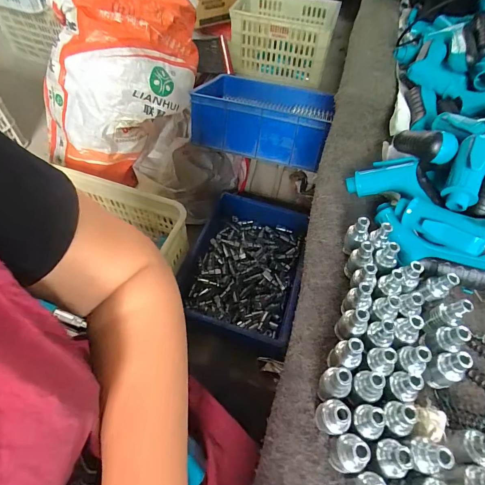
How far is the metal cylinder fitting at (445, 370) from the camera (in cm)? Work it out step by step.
Edges: (424, 381), (471, 356)
Actual size ≈ 4.4 cm
Size in pixels = √((471 - 424)² + (381 - 356)²) = 53 px
Focal length ≈ 320 px
Distance = focal length × actual size / size in pixels = 320 × 4.4 / 53 = 26.6 cm
